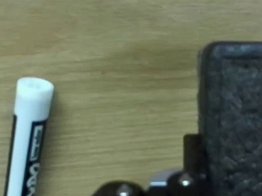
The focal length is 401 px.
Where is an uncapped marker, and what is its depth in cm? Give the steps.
Location: (25, 162)
Edges: (8, 166), (38, 170)
Apparent size = sqrt((38 - 8)**2 + (170 - 166)**2) = 30 px
Physical size ~ 1.6 cm
Depth = focal length * physical size / apparent size = 401 * 1.6 / 30 = 21.4 cm
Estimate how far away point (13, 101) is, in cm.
22.3
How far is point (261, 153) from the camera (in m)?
0.151
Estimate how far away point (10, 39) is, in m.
0.210
